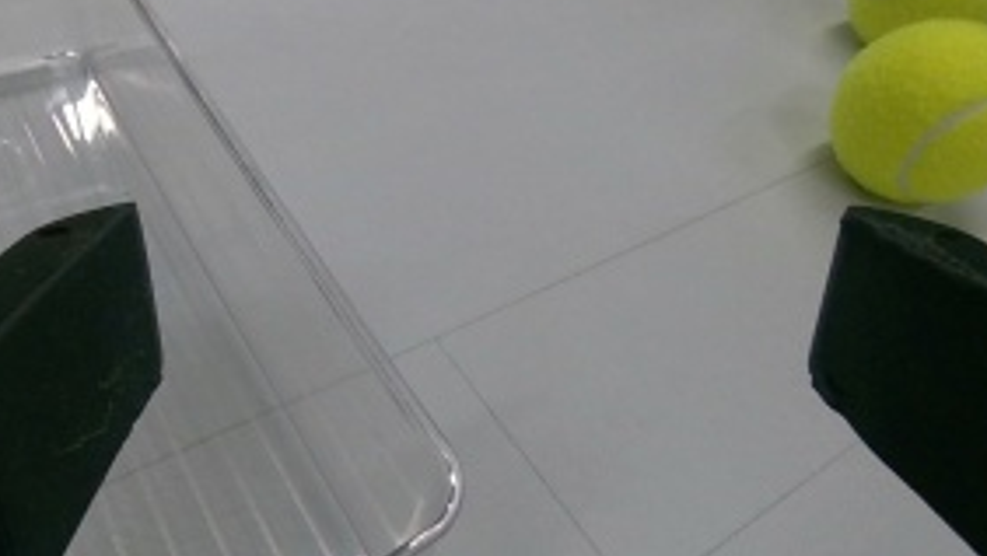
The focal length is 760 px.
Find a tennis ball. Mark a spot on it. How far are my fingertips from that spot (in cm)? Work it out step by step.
Where the fingertips would meet: pixel (470, 275), depth ≈ 10.8 cm
Tennis ball: pixel (936, 113), depth ≈ 25.7 cm
Ahead = object depth − fingertip depth = 25.7 − 10.8 = 14.9 cm
Right of the fingertips ≈ 16.5 cm
Down from the fingertips ≈ -6.2 cm
Distance = √(ahead² + right² + down²) = √(14.9² + 16.5² + (-6.2)²) = 23.1 cm
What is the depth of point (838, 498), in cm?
21.1
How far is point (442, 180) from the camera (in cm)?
27.3
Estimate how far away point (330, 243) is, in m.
0.246
